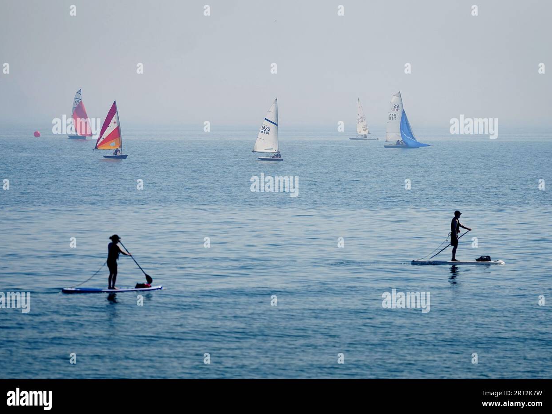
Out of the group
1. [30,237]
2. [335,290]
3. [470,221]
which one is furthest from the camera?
[470,221]

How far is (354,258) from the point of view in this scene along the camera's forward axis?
54.6m

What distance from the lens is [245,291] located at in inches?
1688

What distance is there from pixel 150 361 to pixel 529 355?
15.5 m

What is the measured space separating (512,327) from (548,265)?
59.7ft

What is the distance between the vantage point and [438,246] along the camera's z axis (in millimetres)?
60312

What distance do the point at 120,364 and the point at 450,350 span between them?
533 inches

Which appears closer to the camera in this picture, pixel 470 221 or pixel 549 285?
pixel 549 285

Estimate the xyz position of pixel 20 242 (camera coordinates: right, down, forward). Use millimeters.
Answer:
(-20127, 2763, 61402)

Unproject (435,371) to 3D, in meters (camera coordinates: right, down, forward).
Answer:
(6.16, 6.38, 30.16)

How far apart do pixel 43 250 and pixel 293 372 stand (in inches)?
1275

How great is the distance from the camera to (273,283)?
45132 millimetres

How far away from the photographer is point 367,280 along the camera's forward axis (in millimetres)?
46331

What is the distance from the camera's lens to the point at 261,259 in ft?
176

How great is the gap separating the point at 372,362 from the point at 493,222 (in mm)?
50134

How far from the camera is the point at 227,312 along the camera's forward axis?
38.0 metres

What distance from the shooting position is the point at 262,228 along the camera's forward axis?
71.8m

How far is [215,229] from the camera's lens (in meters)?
70.5

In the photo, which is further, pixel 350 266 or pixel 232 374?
pixel 350 266

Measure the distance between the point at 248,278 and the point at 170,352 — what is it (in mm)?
15405

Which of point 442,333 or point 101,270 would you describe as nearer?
point 442,333

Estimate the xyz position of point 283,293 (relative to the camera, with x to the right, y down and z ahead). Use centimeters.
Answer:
(39, 474, 4254)

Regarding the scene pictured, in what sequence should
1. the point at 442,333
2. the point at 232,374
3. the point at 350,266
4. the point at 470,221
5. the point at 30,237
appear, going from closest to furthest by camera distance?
the point at 232,374 → the point at 442,333 → the point at 350,266 → the point at 30,237 → the point at 470,221
